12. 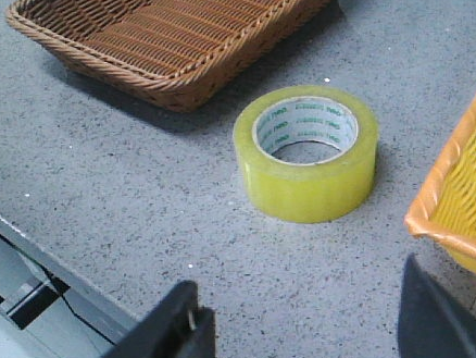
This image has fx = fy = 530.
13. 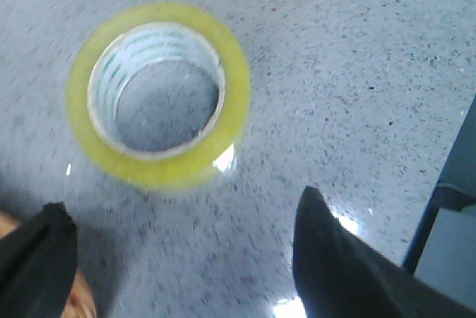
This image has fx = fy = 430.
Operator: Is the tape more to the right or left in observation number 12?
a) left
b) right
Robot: b
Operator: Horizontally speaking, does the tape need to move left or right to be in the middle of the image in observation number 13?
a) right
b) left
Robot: a
